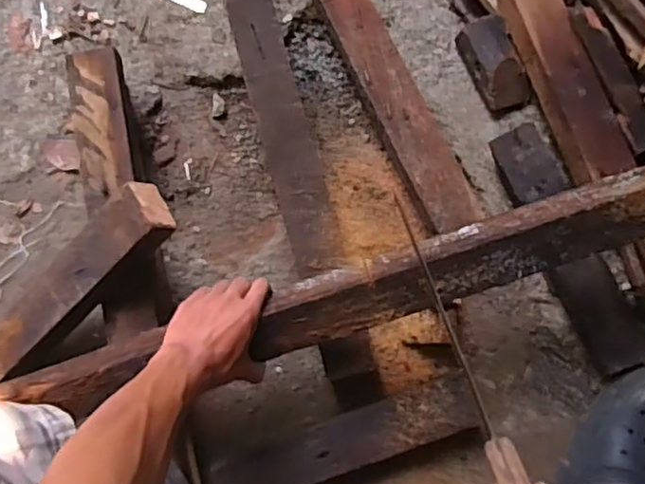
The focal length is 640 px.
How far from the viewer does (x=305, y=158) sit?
75.9 centimetres

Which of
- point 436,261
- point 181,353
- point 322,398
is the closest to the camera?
point 181,353

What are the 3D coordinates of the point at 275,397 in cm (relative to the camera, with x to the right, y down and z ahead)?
(-6.0, 19.7, 81.6)

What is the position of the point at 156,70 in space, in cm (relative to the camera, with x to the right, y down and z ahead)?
(-22.8, -23.5, 88.1)

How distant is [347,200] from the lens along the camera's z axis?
849mm

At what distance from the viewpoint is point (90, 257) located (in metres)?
0.69

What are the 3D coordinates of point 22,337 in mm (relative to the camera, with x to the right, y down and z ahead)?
(-350, 111, 742)

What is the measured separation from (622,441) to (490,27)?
1.725 ft

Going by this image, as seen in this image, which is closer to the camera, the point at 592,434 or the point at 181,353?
the point at 181,353

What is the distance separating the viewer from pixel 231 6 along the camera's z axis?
0.80 metres

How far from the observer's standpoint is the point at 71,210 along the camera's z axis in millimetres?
857

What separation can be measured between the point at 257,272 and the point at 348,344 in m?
0.18

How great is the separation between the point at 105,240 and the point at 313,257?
0.23 metres

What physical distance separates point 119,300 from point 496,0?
1.995 feet

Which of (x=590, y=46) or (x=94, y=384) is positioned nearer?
(x=94, y=384)

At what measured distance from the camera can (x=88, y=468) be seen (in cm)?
36.0

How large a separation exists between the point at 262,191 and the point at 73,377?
0.34 metres

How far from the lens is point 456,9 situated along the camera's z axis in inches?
35.36

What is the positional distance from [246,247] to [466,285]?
0.33 meters

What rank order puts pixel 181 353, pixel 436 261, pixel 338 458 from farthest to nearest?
pixel 338 458 > pixel 436 261 > pixel 181 353

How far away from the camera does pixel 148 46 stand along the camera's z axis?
0.88 meters

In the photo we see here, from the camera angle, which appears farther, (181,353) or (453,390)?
(453,390)

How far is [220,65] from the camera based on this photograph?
2.897 feet
